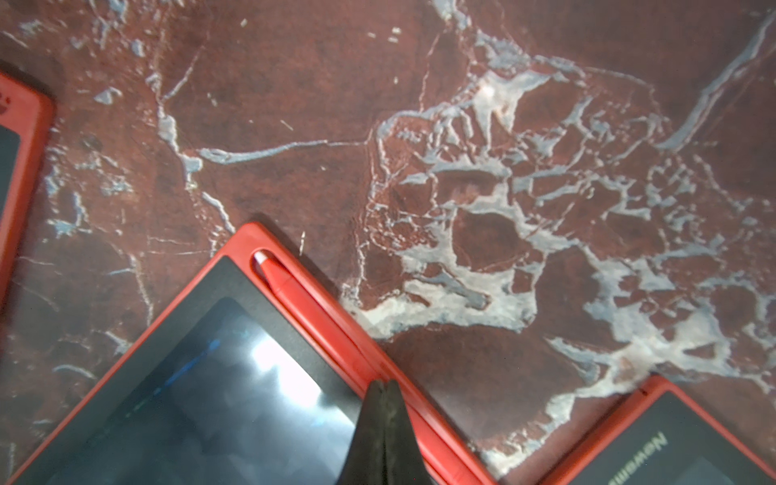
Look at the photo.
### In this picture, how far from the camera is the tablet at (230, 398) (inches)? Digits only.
4.1

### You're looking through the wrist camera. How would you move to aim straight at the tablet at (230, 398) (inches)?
left: 2.3 / down: 0.4

